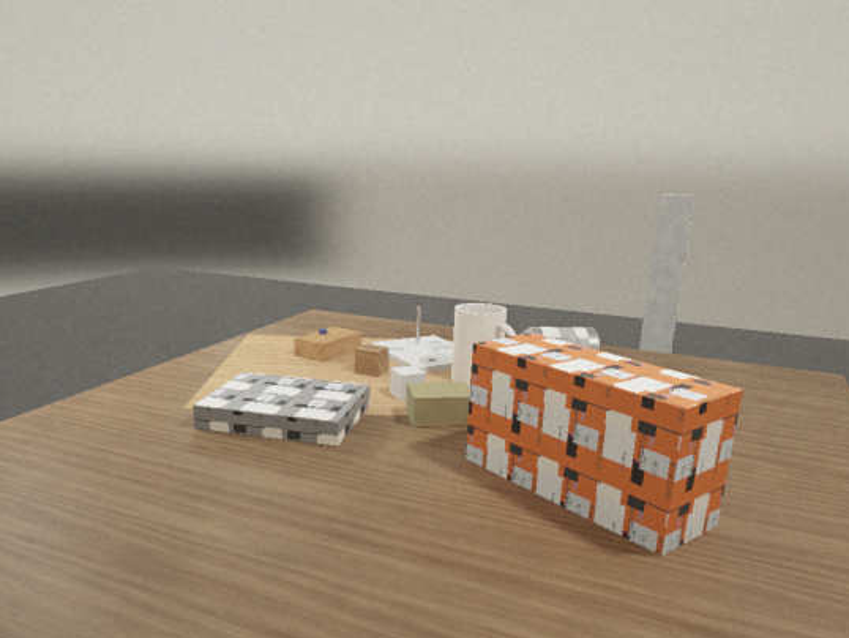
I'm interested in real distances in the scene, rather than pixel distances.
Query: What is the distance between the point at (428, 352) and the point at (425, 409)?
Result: 30.1 centimeters
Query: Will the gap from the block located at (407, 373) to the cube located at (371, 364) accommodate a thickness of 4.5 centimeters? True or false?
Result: true
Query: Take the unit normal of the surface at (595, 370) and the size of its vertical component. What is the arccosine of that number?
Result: 0°
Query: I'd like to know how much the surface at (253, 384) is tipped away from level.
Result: 0°
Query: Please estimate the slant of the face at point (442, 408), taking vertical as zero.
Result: 0°
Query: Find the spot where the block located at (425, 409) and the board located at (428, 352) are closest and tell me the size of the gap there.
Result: 15.7 centimeters
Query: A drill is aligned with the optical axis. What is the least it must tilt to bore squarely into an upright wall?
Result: 13°
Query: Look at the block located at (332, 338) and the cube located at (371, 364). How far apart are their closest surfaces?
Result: 6.6 centimeters
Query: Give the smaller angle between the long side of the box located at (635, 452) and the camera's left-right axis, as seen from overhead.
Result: 50°
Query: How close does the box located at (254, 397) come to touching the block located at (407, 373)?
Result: 4.7 centimeters
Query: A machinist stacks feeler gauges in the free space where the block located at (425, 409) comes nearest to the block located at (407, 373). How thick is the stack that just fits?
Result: 3.9 centimeters
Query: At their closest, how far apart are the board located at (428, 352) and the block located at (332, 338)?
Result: 1.5 centimeters
